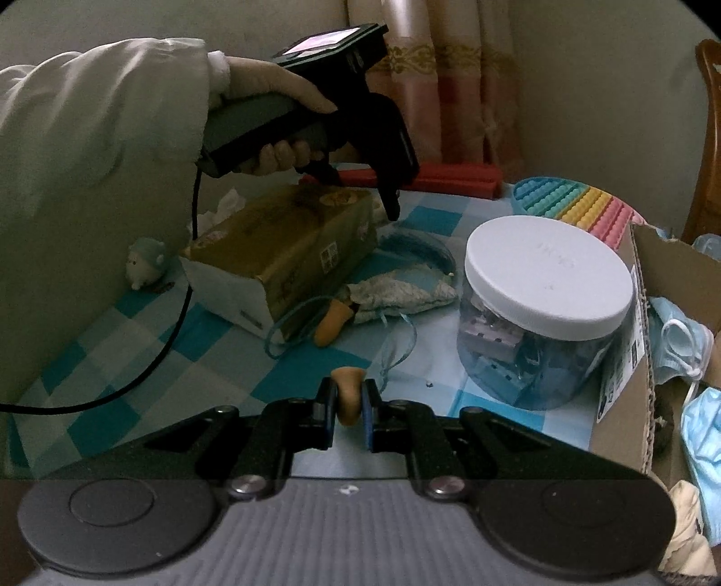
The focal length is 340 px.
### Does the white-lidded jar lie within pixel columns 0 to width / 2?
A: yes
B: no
B

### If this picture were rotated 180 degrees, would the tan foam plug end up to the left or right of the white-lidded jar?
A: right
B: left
A

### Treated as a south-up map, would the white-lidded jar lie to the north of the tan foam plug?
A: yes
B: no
B

